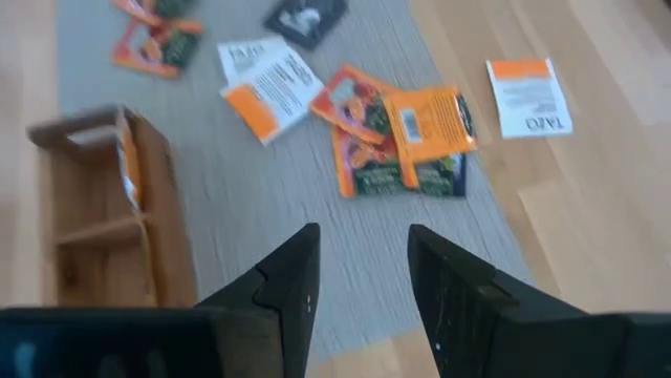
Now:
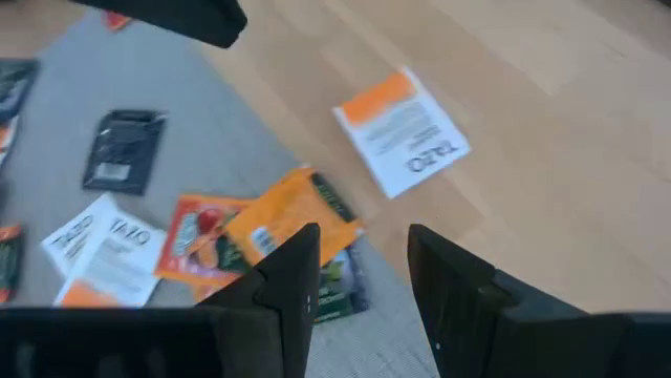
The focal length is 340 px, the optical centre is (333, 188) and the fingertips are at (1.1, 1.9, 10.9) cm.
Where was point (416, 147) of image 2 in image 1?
[537, 112]
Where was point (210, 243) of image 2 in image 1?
[361, 104]
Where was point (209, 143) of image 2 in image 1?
[378, 40]
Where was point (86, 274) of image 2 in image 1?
[253, 82]
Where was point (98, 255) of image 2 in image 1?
[267, 73]
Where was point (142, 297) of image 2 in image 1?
[291, 119]
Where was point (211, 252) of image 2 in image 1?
[361, 111]
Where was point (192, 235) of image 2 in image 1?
[348, 94]
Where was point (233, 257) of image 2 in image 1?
[378, 122]
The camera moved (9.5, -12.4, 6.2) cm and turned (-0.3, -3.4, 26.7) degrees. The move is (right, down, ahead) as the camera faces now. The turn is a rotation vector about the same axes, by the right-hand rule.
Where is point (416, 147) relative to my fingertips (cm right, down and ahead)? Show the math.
Same point in image 1: (537, 112)
Lens distortion: small
Corrected for the turn = (537, 112) rotated by (0.3, 3.4, -26.7) degrees = (506, 16)
Parallax in y = 16 - 147 = -131 px
Pixels from centre = 16 - 188 = -172 px
Depth = (focal length * move down - pixels from centre * move ahead) / parallax = (340 * (-12.4) - (-172) * 6.2) / (-131) = (-4216 - (-1066.4)) / (-131) = -3149.6 / (-131) = 24.0 cm
Right of the camera = (x - centre x) * depth / focal length = (416 - 333) * 24.0 / 340 = 5.9 cm
Down from the camera = (y - centre y) * depth / focal length = (147 - 188) * 24.0 / 340 = -2.9 cm
From the fingertips = (right, down, depth) - fingertips = (5.9, -2.9, 24.0) - (1.1, 1.9, 10.9) = (4.8, -4.8, 13.1) cm
Between the fingers? no
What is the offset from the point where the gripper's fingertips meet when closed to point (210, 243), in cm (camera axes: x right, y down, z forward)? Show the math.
Same point in image 1: (361, 104)
Lens distortion: small
Corrected for the turn = (361, 104) rotated by (0.3, 3.4, -26.7) degrees = (339, 94)
Parallax in y = 94 - 243 = -149 px
Pixels from centre = 94 - 188 = -94 px
Depth = (focal length * move down - pixels from centre * move ahead) / parallax = (340 * (-12.4) - (-94) * 6.2) / (-149) = (-4216 - (-582.8)) / (-149) = -3633.2 / (-149) = 24.4 cm
Right of the camera = (x - centre x) * depth / focal length = (210 - 333) * 24.4 / 340 = -8.8 cm
Down from the camera = (y - centre y) * depth / focal length = (243 - 188) * 24.4 / 340 = 3.9 cm
From the fingertips = (right, down, depth) - fingertips = (-8.8, 3.9, 24.4) - (1.1, 1.9, 10.9) = (-9.9, 2.0, 13.5) cm
Between the fingers? no
